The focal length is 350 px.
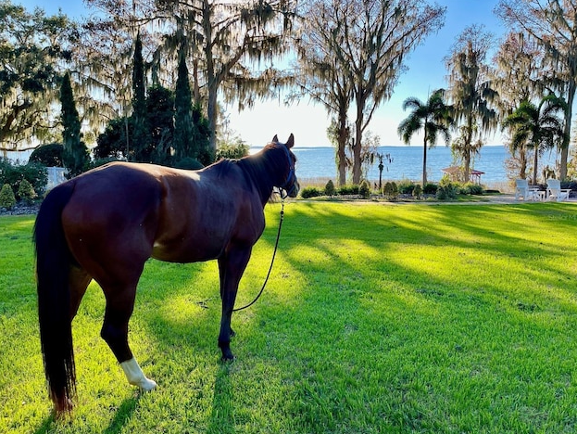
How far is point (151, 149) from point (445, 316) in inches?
506

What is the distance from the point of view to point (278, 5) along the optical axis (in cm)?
1483

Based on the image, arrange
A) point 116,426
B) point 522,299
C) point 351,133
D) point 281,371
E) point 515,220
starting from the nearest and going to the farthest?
point 116,426, point 281,371, point 522,299, point 515,220, point 351,133

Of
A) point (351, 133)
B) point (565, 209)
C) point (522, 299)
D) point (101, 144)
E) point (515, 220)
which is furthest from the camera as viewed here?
point (351, 133)

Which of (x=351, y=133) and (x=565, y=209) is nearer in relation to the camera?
(x=565, y=209)

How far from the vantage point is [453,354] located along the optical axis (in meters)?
2.36

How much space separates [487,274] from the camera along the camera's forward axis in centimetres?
417

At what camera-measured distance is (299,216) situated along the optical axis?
9.27m

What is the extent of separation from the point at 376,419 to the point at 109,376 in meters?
1.55

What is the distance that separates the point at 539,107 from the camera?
17866mm

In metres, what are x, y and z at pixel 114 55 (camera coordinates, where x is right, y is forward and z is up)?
(-8.25, 16.56, 7.66)

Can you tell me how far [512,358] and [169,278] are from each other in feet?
10.9

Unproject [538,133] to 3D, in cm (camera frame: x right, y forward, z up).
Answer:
(1271, 1785, 426)

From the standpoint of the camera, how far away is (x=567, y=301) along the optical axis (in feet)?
10.8

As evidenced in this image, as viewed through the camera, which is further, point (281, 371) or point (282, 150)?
point (282, 150)

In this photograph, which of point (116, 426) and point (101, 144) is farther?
point (101, 144)

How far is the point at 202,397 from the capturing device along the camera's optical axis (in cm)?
191

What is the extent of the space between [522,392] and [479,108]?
70.3 feet

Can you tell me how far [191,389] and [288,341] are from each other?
772 millimetres

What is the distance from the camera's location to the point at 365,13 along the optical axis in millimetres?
16688

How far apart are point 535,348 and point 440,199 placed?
12849mm

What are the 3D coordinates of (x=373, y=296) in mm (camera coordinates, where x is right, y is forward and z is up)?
(837, 3445, -778)

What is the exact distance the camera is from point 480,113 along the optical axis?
1990 cm
